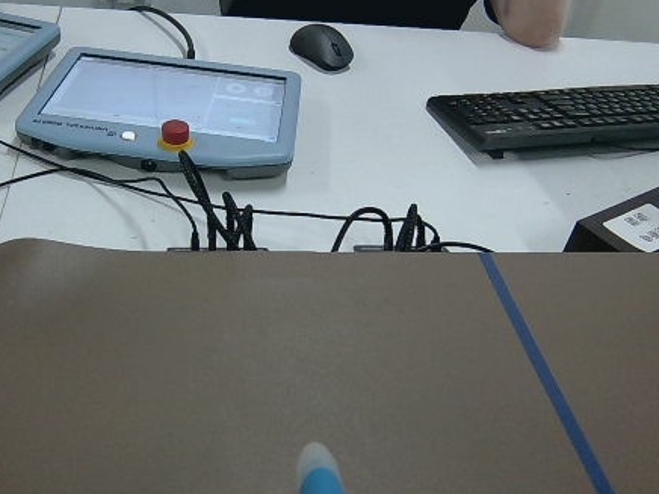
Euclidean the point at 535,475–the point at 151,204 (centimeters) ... 45.4
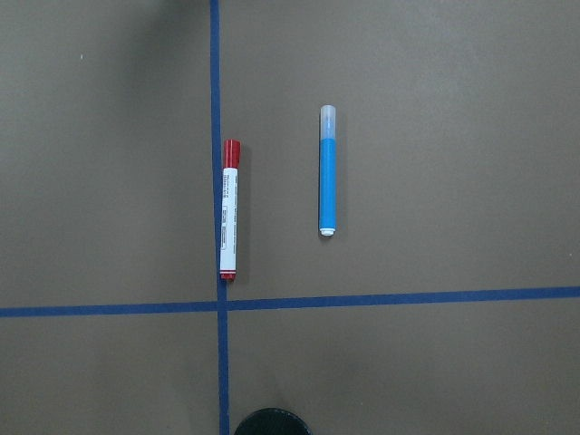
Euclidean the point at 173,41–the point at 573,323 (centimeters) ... 49.9
